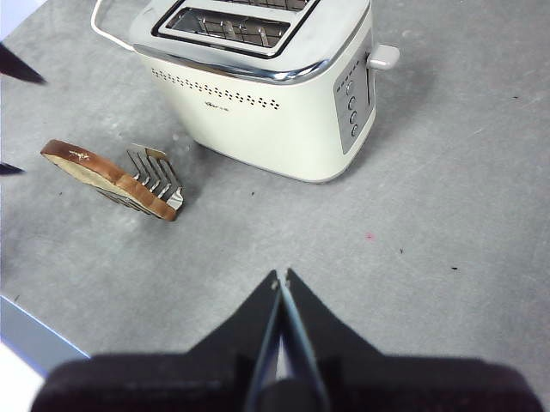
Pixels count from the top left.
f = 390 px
Operator: How much more distant than the spot at pixel (527,179) is the spot at pixel (493,64)?
(1) 91 millimetres
(2) 44 millimetres
(3) 131 millimetres
(4) 63 millimetres
Robot: 1
Operator: How much more distant than the spot at pixel (51,262) is the spot at pixel (94,29)?
(1) 513 millimetres
(2) 265 millimetres
(3) 137 millimetres
(4) 993 millimetres
Robot: 2
Operator: How much more distant than the spot at pixel (105,163) is the spot at pixel (477,62)?
(1) 228 millimetres
(2) 142 millimetres
(3) 88 millimetres
(4) 55 millimetres
Robot: 2
Operator: Report the depth value at the spot at pixel (338,279).
(1) 409 millimetres
(2) 1265 millimetres
(3) 719 millimetres
Robot: 1
Operator: Could you work out the distance between the spot at pixel (105,163) and the spot at pixel (338,279)?
(1) 120 millimetres
(2) 55 millimetres
(3) 261 millimetres
Robot: 3
Operator: Estimate, in the real 3D scene, the distance from the spot at pixel (477,62) to the spot at pixel (493,64).
(1) 20 millimetres
(2) 41 millimetres
(3) 5 millimetres
(4) 10 millimetres
Robot: 1
